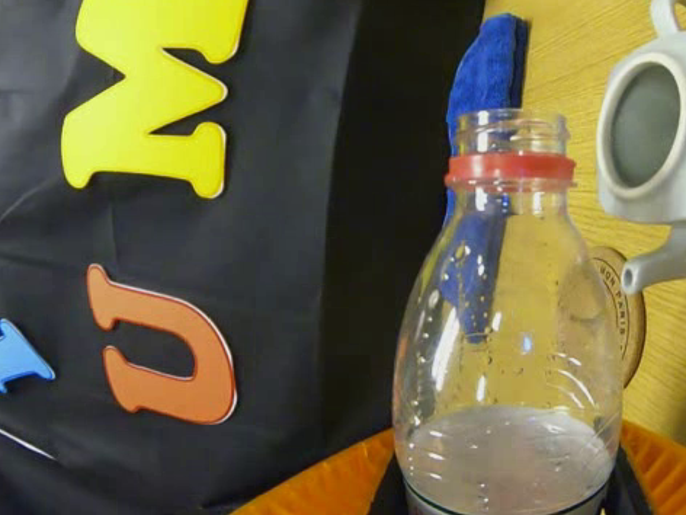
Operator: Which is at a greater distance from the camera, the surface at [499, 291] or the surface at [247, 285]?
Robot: the surface at [247, 285]
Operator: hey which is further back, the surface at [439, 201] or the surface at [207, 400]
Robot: the surface at [207, 400]
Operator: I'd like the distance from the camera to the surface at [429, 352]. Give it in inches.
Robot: roughly 3.3 inches
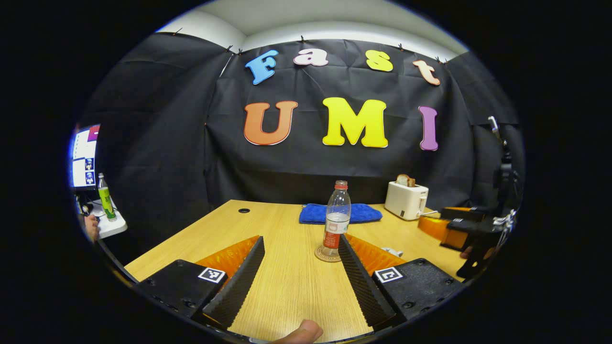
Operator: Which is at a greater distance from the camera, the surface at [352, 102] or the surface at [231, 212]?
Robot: the surface at [352, 102]
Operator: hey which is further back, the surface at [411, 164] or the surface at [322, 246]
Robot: the surface at [411, 164]
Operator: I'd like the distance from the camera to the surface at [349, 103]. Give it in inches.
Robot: roughly 25.9 inches
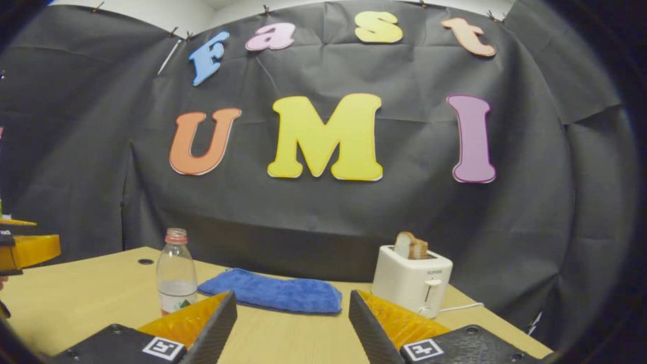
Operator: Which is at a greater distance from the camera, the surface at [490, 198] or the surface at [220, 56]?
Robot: the surface at [220, 56]
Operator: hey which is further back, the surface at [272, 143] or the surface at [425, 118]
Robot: the surface at [272, 143]
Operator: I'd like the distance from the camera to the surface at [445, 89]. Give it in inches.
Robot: roughly 25.0 inches
